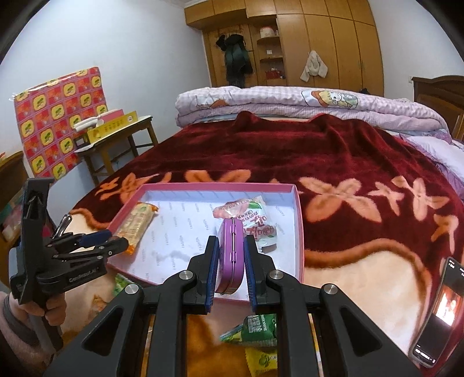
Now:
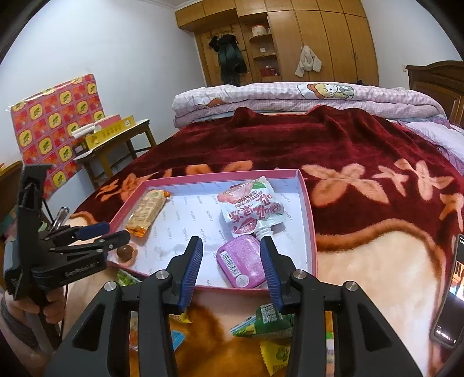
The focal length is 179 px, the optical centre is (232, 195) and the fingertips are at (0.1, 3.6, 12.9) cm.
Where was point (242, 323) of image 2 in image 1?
[230, 330]
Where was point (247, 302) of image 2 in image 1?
[236, 311]
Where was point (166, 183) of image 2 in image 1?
[165, 188]
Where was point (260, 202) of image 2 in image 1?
[254, 223]
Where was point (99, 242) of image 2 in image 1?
[99, 249]
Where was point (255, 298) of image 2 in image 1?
[243, 308]
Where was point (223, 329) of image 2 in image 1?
[213, 334]
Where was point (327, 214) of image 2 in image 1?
[319, 230]
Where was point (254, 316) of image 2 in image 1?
[241, 325]
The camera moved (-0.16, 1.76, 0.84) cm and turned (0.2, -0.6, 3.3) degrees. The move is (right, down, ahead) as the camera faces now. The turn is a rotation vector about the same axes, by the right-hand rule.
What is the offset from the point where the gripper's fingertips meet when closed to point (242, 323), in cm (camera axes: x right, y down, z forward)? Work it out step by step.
Same point in image 1: (230, 330)
Lens distortion: too large to triangulate
Estimated depth ≈ 11.3 cm
Right of the camera ≈ 0.8 cm
Down from the camera ≈ 10.0 cm
From the fingertips = (right, down, depth) − fingertips = (0.8, 10.0, 11.3) − (0.1, 3.6, 12.9) = (0.7, 6.4, -1.6) cm
Between the fingers? no
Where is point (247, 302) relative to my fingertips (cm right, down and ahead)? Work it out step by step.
Same point in image 1: (236, 311)
Lens distortion: too large to triangulate
Estimated depth ≈ 15.0 cm
Right of the camera ≈ 1.5 cm
Down from the camera ≈ 10.4 cm
From the fingertips = (right, down, depth) − fingertips = (1.5, 10.4, 15.0) − (0.1, 3.6, 12.9) = (1.4, 6.8, 2.1) cm
Between the fingers? no
